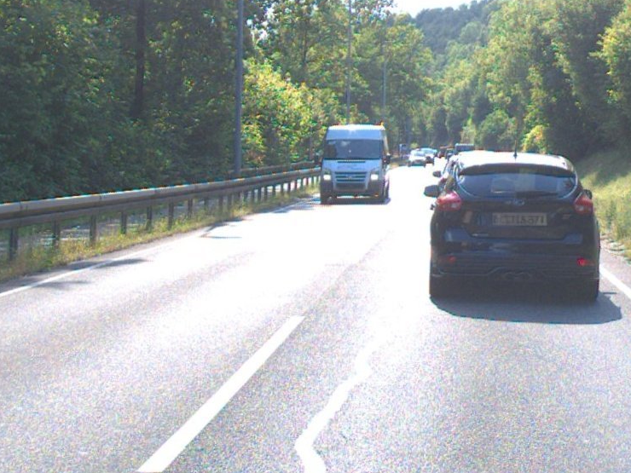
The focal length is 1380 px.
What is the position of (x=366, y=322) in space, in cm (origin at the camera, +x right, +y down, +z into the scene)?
(45, 72, 1214)

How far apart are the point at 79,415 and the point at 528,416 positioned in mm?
2578

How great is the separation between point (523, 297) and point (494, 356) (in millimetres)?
4028

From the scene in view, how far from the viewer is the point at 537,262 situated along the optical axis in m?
13.4

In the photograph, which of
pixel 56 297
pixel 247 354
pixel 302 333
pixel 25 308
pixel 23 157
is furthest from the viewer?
pixel 23 157

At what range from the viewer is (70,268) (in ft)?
59.2

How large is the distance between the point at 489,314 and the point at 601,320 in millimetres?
1044

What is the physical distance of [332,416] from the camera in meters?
7.95

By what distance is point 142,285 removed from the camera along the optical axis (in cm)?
1575

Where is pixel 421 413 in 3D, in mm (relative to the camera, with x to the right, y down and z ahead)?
(611, 971, 7980)

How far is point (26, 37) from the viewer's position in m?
27.5

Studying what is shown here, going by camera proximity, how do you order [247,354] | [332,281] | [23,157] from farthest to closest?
[23,157] > [332,281] > [247,354]

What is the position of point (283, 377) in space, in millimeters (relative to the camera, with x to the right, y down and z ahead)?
(-202, 877, 9205)

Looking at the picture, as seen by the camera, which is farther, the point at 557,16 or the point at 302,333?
the point at 557,16

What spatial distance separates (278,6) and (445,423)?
48386mm

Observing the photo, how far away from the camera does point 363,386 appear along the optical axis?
896 cm

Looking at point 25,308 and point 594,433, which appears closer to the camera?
point 594,433

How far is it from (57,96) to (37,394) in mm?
21797

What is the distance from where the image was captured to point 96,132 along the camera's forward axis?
3382cm

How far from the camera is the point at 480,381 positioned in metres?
9.03

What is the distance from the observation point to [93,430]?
25.3ft

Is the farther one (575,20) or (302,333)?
(575,20)

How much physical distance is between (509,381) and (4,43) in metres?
20.2
